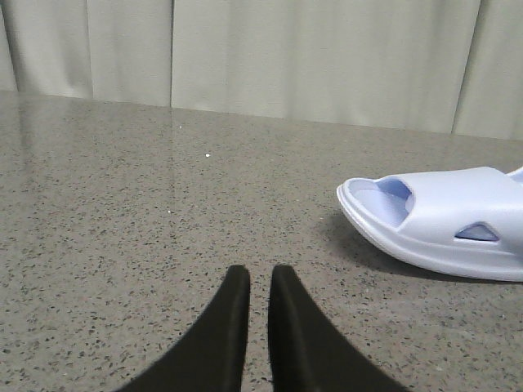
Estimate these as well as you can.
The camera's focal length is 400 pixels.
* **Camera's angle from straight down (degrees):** 64
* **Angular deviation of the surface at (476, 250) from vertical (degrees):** 16
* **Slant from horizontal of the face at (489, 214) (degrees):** 43
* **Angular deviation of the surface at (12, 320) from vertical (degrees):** 90
